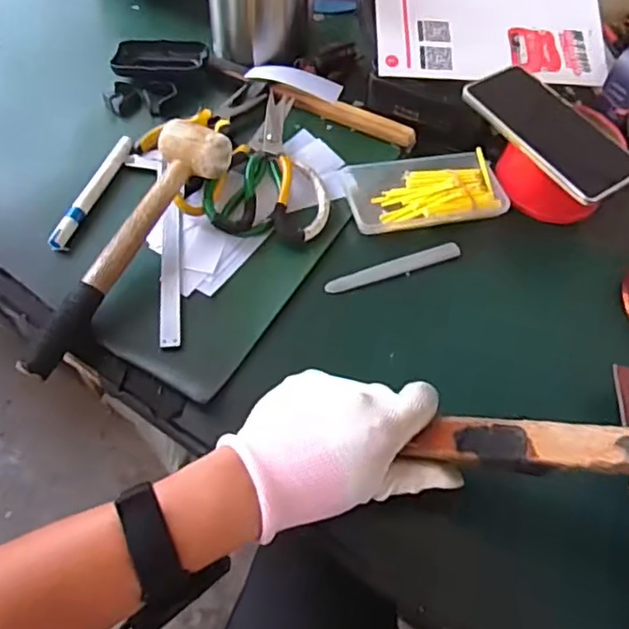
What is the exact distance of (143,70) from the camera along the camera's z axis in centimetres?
62.8

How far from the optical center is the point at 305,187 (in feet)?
1.892

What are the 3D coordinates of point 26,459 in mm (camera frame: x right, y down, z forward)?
(-573, 280, 1213)

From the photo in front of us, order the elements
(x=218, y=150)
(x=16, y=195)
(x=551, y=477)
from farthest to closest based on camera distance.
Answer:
(x=16, y=195)
(x=218, y=150)
(x=551, y=477)

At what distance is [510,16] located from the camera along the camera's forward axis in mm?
622

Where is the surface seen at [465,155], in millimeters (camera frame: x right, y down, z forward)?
(157, -167, 619)

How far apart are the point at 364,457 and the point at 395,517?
138mm

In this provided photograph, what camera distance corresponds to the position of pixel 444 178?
1.929ft

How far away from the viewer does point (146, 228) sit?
1.695 ft

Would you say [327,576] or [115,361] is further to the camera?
[327,576]

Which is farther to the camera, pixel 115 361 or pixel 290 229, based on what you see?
pixel 290 229

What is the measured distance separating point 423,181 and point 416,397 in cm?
25.8

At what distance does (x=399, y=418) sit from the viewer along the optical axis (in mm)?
400

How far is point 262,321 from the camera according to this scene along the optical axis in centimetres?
51.6

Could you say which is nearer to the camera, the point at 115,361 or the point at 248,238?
the point at 115,361

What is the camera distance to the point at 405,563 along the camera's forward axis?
1.671 feet

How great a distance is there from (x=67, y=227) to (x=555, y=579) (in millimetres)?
486

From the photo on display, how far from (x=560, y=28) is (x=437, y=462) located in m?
0.487

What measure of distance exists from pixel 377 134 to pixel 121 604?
0.488 m

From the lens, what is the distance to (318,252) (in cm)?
55.7

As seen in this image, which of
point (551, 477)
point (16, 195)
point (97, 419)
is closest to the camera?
point (551, 477)

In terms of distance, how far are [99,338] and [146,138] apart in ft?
0.756

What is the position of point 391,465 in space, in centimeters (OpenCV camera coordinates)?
(4.9, 9.5, 41.1)
